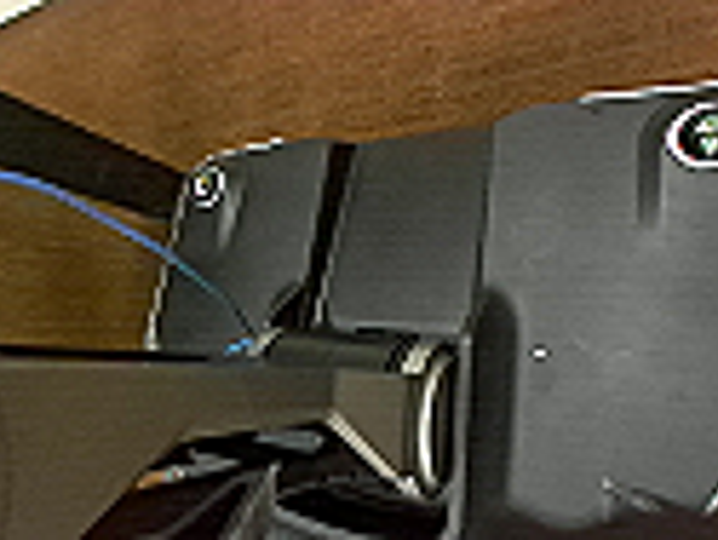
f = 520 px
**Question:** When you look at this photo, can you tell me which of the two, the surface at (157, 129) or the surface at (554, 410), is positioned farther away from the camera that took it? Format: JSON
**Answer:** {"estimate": "surface at (157, 129)"}

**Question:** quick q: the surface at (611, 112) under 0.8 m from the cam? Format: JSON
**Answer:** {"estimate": true}

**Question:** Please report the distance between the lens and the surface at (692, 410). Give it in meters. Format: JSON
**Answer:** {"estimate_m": 0.378}

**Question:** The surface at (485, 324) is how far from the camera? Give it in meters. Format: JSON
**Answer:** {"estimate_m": 0.450}

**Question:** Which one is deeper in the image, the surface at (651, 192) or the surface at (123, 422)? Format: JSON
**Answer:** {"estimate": "surface at (651, 192)"}

